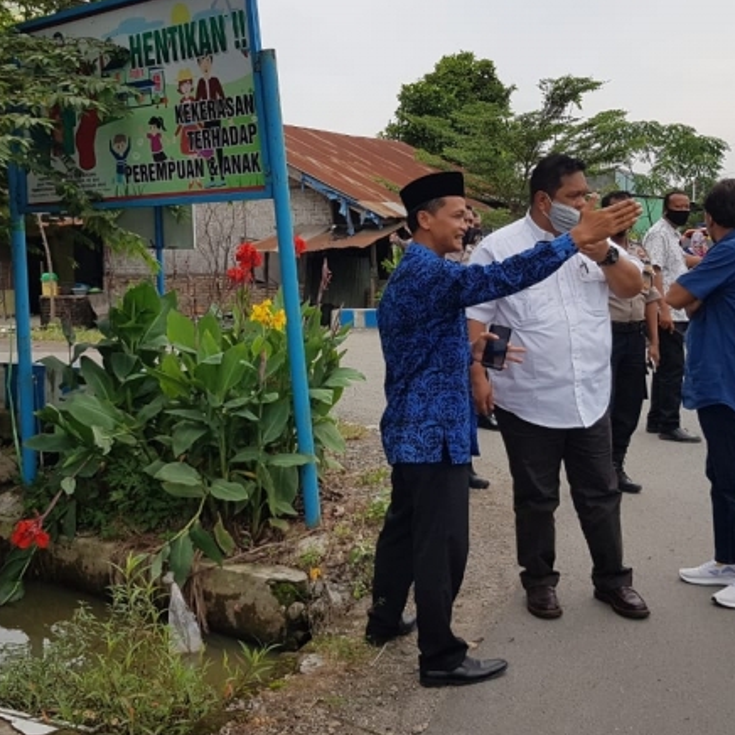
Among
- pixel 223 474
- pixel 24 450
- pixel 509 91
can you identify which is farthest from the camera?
pixel 509 91

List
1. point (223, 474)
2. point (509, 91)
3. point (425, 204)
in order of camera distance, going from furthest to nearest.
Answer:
point (509, 91) > point (223, 474) > point (425, 204)

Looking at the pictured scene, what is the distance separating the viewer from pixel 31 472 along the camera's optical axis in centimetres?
561

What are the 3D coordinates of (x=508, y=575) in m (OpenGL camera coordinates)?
(0.68, -1.00, -4.64)

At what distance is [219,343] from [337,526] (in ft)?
3.78

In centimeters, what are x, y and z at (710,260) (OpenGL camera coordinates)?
(149, 47, -413)

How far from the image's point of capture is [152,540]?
4862 millimetres

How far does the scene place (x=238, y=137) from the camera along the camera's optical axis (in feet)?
15.6

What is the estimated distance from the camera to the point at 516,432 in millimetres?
4011

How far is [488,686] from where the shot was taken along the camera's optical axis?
3.54 metres

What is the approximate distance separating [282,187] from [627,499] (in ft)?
9.37

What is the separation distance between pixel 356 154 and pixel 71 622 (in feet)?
64.3

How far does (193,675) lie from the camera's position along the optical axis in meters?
3.52

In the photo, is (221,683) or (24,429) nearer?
(221,683)

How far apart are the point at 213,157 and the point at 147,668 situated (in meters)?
2.53

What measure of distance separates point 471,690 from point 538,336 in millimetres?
1406

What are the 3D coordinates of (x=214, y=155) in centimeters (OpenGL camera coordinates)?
(-79, 110, -486)

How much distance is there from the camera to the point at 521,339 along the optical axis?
13.1ft

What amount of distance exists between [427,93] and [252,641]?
2635 cm

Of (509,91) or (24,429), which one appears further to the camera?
(509,91)

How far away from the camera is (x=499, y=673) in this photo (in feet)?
11.9

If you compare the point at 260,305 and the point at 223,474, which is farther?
the point at 260,305

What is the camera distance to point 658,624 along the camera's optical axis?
400 cm
